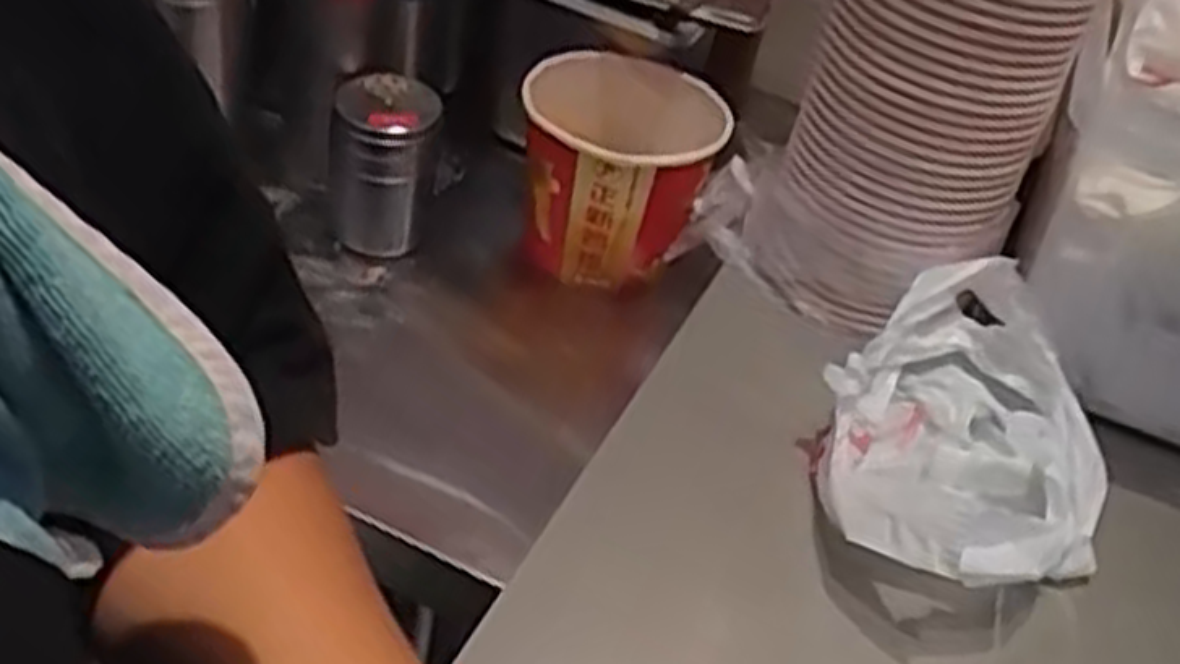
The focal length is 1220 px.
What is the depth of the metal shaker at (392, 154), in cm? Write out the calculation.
Opposite edges: (395, 72), (365, 256)
Real size: about 11.8 cm
Size in pixels = sqrt((395 - 365)^2 + (256 - 72)^2) = 186 px
Distance = focal length * real size / size in pixels = 1220 * 11.8 / 186 = 77.4 cm
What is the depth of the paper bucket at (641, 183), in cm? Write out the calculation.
Opposite edges: (614, 52), (614, 288)
Real size: about 15.5 cm
Size in pixels = 288 - 52 = 236 px
Distance = focal length * real size / size in pixels = 1220 * 15.5 / 236 = 80.1 cm
